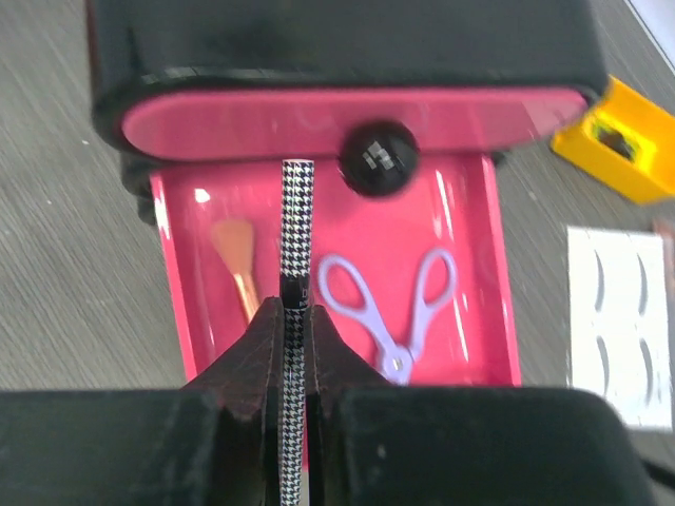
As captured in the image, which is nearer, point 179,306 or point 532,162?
point 179,306

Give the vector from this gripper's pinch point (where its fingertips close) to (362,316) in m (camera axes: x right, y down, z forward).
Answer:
(0.027, 0.014, 0.096)

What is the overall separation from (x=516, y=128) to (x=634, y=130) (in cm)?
28.6

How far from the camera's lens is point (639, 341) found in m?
0.376

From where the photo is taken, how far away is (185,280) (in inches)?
8.21

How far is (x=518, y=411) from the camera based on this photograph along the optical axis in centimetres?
3.4

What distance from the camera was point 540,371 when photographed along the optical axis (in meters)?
0.352

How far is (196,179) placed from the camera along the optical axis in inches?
8.86

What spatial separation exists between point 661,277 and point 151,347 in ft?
1.314

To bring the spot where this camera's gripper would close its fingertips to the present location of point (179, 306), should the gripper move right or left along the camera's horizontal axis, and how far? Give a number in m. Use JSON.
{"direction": "left", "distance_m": 0.057}

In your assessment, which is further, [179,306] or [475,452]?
[179,306]

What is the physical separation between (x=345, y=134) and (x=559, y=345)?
27.7 centimetres

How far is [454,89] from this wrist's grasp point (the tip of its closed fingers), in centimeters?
9.0

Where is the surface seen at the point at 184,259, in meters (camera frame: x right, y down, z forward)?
(-0.074, 0.003, 0.215)

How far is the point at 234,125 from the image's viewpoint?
0.496ft

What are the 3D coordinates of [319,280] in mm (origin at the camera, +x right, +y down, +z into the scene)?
(-10, 15, 240)

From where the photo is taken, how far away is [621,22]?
44.2cm

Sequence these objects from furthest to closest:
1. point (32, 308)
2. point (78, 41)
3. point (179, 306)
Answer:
point (78, 41)
point (32, 308)
point (179, 306)

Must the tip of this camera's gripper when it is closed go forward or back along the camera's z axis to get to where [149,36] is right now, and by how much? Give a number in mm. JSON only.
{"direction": "back", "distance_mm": 24}

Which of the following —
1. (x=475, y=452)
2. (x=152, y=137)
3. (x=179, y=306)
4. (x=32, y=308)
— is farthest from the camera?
(x=32, y=308)

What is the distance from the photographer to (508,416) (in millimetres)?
34

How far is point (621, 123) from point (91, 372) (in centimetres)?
45.4

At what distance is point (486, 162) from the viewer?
24.6 cm

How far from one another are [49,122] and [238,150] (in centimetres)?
19.1

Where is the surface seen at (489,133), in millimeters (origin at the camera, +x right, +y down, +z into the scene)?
(63, -49, 194)

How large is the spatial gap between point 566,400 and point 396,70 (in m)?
0.127

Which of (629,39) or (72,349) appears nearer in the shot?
(72,349)
